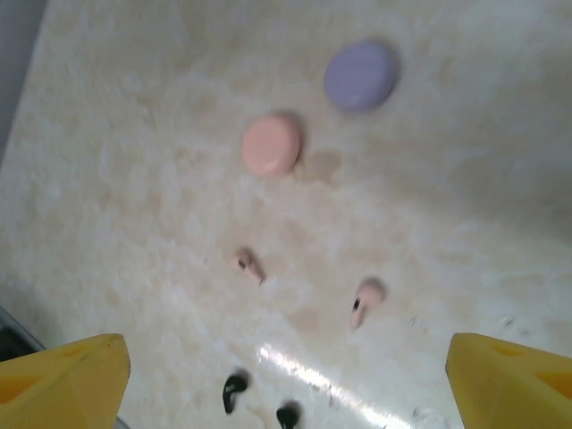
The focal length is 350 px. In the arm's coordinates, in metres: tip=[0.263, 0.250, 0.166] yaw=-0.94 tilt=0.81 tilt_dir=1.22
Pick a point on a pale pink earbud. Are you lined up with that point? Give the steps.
Pale pink earbud: at (370, 294)
Going straight down, the gripper lands at: (407, 312)
Gap right in the image ≈ -0.022 m
Gap up in the image ≈ 0.011 m
Image right, in the arm's axes = (cos(yaw), sin(yaw)) = (cos(-0.94), sin(-0.94)) = (0.590, -0.808)
Image up, in the arm's axes = (-sin(yaw), cos(yaw)) = (0.808, 0.590)
Move = gap right × image right + gap up × image up = -0.022 × (0.590, -0.808) + 0.011 × (0.808, 0.590) = (-0.004, 0.024) m
New position = tip + move = (0.263, 0.250) + (-0.004, 0.024) = (0.259, 0.274) m
Length of the move = √((-0.004)² + 0.024²) = 0.024 m
Lined up (within 0.02 m)? 0.024 ≥ 0.02, so no
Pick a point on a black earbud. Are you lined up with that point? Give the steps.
Black earbud: at (237, 383)
Going straight down, the gripper lands at: (407, 312)
Gap right in the image ≈ -0.128 m
Gap up in the image ≈ -0.056 m
Image right, in the arm's axes = (cos(yaw), sin(yaw)) = (cos(-0.94), sin(-0.94)) = (0.590, -0.808)
Image up, in the arm's axes = (-sin(yaw), cos(yaw)) = (0.808, 0.590)
Move = gap right × image right + gap up × image up = -0.128 × (0.590, -0.808) + (-0.056) × (0.808, 0.590) = (-0.121, 0.070) m
New position = tip + move = (0.263, 0.250) + (-0.121, 0.070) = (0.142, 0.320) m
Length of the move = √((-0.121)² + 0.070²) = 0.140 m
Lined up (within 0.02 m)? 0.140 ≥ 0.02, so no
